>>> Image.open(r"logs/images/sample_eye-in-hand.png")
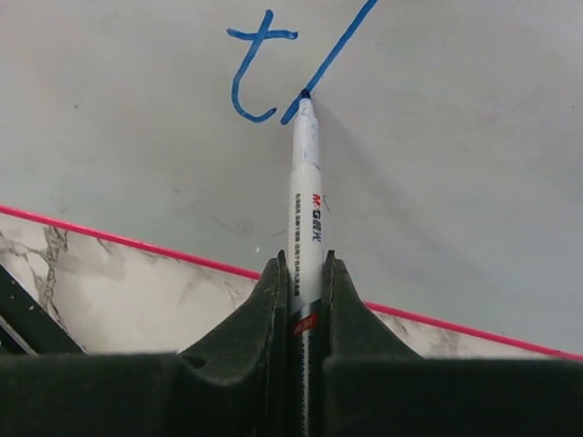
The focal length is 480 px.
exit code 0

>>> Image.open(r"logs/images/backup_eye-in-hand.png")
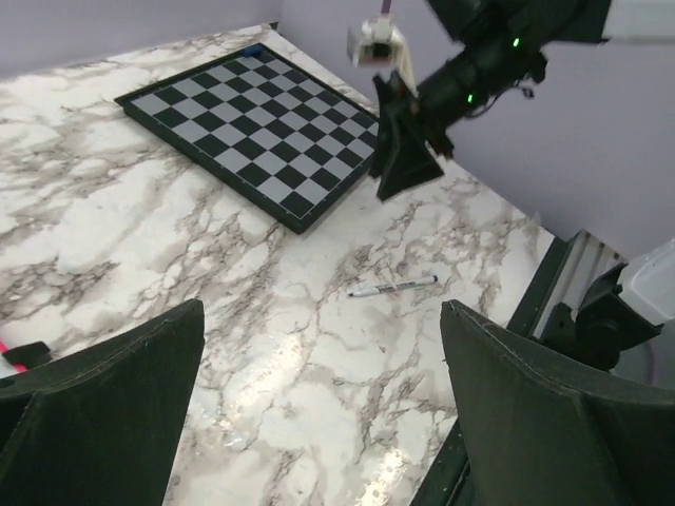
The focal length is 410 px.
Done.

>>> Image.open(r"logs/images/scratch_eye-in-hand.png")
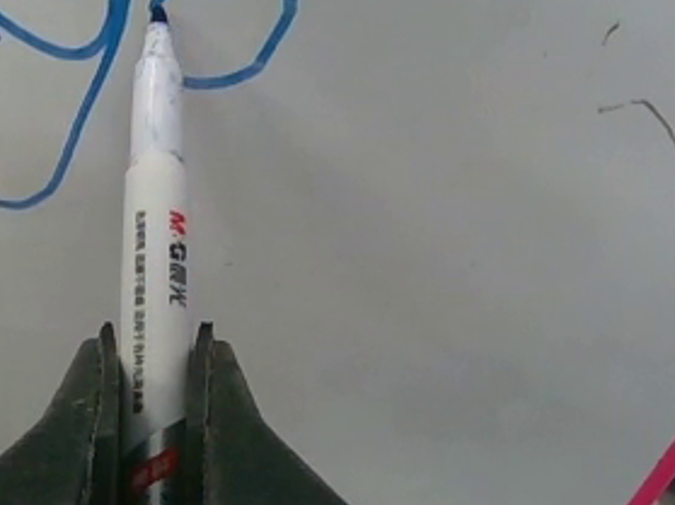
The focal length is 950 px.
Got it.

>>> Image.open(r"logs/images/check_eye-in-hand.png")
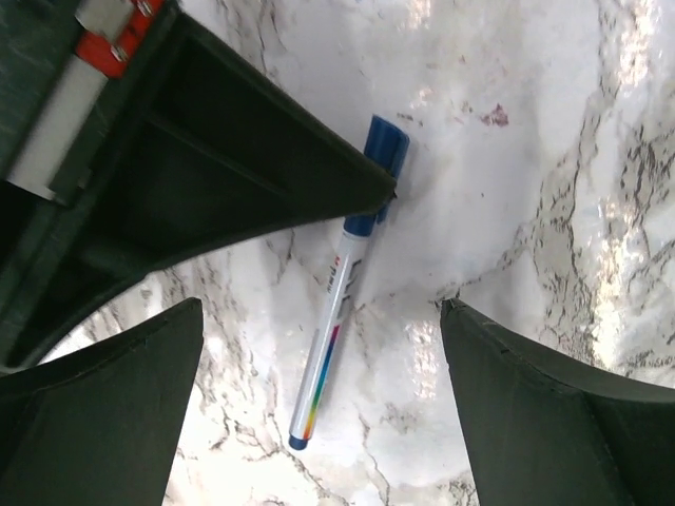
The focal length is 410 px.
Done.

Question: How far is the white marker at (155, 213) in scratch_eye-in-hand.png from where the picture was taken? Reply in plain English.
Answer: Its depth is about 13.7 centimeters.

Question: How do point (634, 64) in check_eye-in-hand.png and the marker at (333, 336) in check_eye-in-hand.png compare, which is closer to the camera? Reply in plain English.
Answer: Point (634, 64) in check_eye-in-hand.png is in front.

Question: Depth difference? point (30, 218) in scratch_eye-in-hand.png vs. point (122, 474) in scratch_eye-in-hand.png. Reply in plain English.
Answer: Around 10.7 centimeters deeper.

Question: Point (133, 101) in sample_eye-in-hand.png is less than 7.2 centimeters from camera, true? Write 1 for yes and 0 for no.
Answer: 0

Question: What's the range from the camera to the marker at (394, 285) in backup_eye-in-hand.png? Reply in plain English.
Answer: I'd estimate 53.3 centimeters.

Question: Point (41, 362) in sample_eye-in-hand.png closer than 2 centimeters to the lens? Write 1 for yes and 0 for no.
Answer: 0

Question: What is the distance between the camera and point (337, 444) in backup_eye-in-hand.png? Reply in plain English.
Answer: The depth is 39.3 centimeters.

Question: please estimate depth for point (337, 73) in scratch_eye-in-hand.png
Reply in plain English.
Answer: Roughly 17.9 centimeters from the viewpoint.

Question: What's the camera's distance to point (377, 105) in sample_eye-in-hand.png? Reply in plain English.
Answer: Approximately 15.5 centimeters.

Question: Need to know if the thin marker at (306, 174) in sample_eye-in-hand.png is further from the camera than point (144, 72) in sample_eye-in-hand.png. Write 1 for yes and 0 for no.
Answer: 0

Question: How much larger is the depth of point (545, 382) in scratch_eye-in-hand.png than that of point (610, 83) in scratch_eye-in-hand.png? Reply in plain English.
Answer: Roughly 4.2 centimeters farther from the camera.

